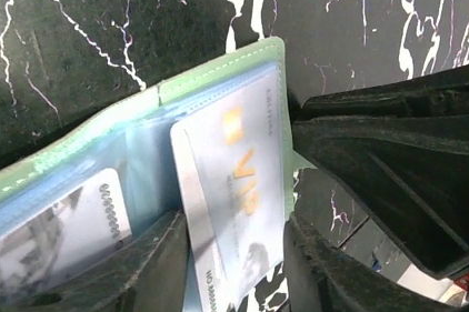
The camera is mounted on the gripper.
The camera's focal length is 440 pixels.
How far forward until the jaws are level with the card seen at (x=227, y=146)? -> about 1.7 centimetres
